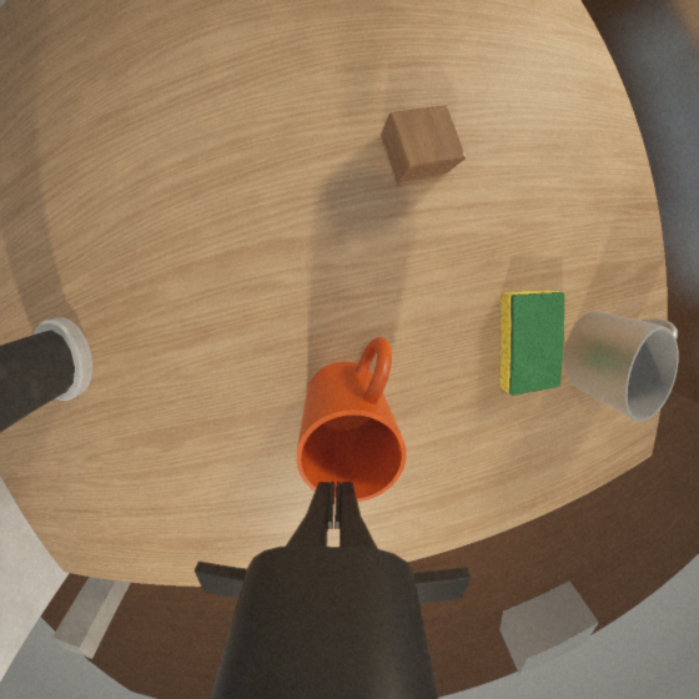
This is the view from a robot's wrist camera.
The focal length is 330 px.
Query: Who's farther from the camera here, the mug at (353, 436) or the cube at (421, 142)?
Result: mug
Query: Let me know the depth of the sponge at (532, 341). (in centimeters) Just the number.
Result: 27.4
Query: What's the 3D distance the cube at (421, 142) to the mug at (353, 436) (centimeters)? Just the number.
Result: 24.9
Query: Now determine: the surface at (65, 393) or the surface at (627, 464), which is farther from the camera?
Result: surface at (627, 464)
Query: Distance of the surface at (448, 311) from the lens (centimeters)? Just the number.
Result: 29.0
Query: What's the camera depth reading for the surface at (131, 425) (centimeters)? Just the number.
Result: 29.8
Query: How far away does the surface at (403, 395) sit from the point where this was shot (centimeters)? Just the number.
Result: 30.6
Query: Is the camera more than 100 centimetres away from the surface at (509, 582)? True or false?
Result: True
